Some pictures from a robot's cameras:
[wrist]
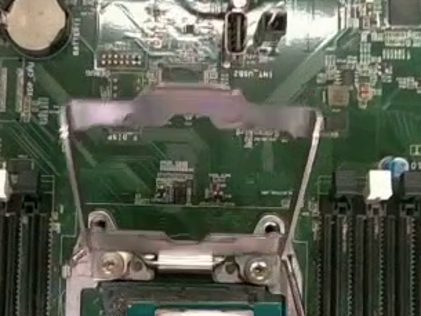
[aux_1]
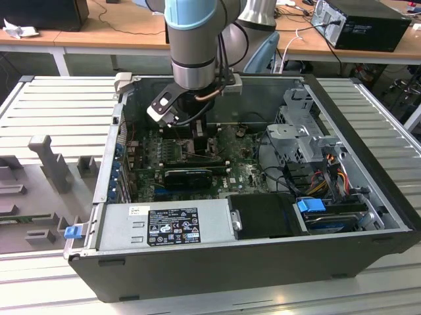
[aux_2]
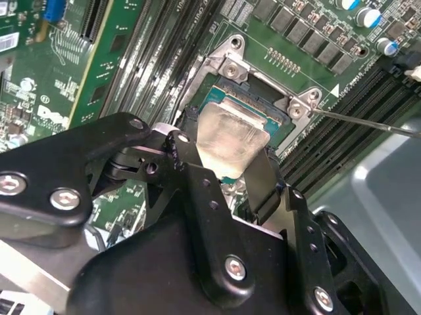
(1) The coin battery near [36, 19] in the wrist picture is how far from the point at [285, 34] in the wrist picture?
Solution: 8.0 centimeters
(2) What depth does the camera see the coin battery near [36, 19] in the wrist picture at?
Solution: 17.6 centimeters
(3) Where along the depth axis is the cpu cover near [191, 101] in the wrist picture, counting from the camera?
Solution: 18.2 centimeters
